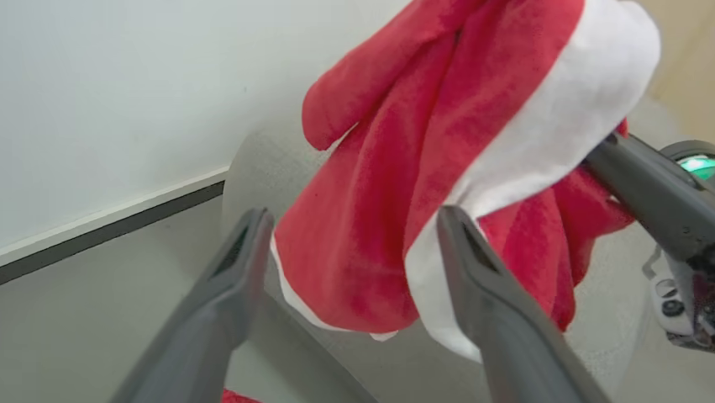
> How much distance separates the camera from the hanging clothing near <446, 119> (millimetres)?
132 millimetres.
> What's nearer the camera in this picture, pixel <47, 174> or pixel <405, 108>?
Pixel <405, 108>.
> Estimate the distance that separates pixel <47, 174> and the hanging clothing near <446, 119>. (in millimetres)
689 millimetres.
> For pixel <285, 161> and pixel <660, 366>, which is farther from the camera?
Pixel <660, 366>.
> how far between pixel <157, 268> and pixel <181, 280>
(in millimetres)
61 millimetres.
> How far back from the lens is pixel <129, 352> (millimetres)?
629 millimetres.
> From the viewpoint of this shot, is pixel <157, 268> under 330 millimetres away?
No.
